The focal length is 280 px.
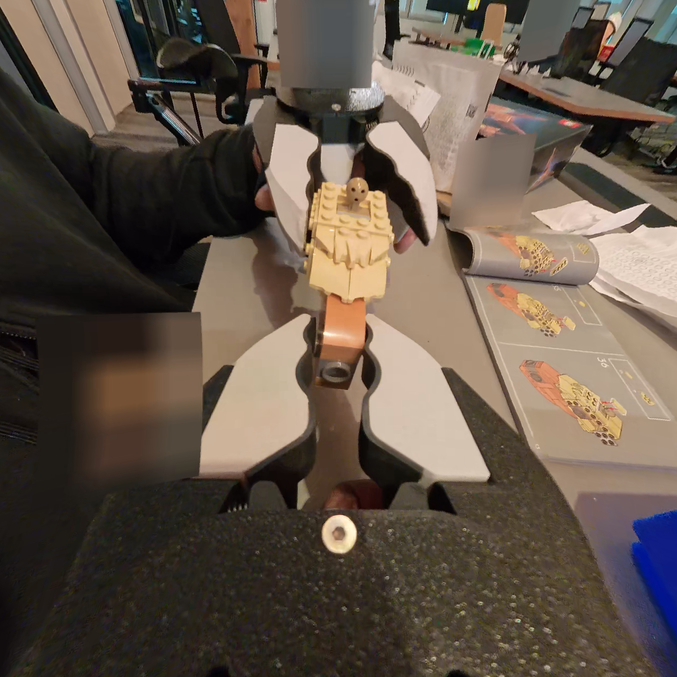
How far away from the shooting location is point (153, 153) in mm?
293

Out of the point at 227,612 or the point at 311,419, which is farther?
the point at 311,419

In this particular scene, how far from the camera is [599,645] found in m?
0.041

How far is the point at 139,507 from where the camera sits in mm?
56

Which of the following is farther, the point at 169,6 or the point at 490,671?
the point at 169,6

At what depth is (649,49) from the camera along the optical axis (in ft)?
7.086

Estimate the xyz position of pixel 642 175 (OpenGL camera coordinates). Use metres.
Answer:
(3.489, 1.867, -3.259)

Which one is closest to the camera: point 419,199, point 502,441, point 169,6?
point 502,441

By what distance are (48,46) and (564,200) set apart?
3393 millimetres

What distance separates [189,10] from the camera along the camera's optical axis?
3169mm

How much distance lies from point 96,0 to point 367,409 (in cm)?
445.7

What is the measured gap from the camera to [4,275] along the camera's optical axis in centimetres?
15.3

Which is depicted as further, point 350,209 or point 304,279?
point 304,279

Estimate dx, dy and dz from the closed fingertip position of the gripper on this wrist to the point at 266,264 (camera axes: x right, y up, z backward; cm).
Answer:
(-7.3, 6.5, -14.3)

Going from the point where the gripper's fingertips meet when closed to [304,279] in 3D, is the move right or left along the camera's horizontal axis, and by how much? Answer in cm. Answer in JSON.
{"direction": "left", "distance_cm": 3.4}

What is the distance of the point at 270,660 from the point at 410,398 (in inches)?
2.36

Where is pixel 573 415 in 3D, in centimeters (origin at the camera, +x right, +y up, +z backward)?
(17.0, -5.6, -20.6)

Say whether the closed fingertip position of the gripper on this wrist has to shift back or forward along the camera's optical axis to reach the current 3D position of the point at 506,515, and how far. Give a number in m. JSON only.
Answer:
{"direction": "back", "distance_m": 0.088}

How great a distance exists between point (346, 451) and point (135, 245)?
0.322 meters

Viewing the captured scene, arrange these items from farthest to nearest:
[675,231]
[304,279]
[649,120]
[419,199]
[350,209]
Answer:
1. [649,120]
2. [675,231]
3. [304,279]
4. [419,199]
5. [350,209]

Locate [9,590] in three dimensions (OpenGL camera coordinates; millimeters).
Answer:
(-141, -108, -122)

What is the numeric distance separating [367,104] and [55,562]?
0.306m

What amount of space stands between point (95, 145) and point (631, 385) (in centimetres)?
54.6

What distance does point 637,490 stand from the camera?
0.179 metres

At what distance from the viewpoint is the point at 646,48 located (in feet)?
7.136

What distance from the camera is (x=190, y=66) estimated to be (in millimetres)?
438

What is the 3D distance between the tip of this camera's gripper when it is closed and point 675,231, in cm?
48.1
